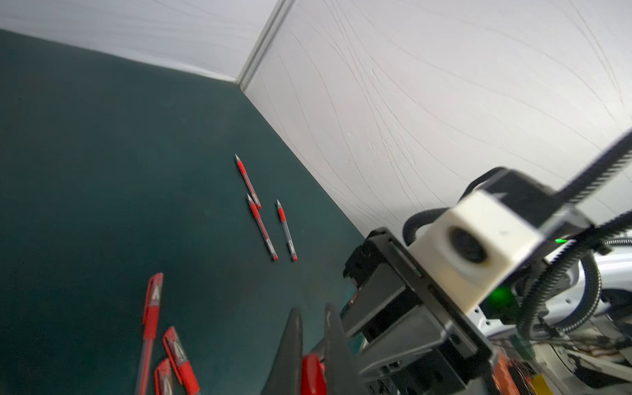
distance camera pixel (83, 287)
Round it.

Its depth is about 0.22 metres.

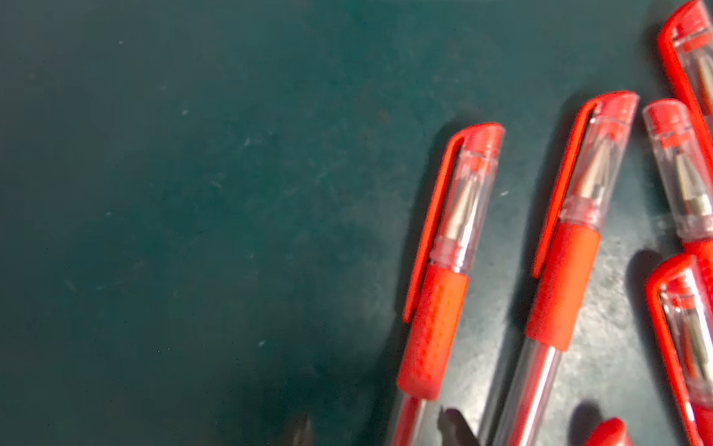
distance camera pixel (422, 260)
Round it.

Its depth is about 0.11 metres.

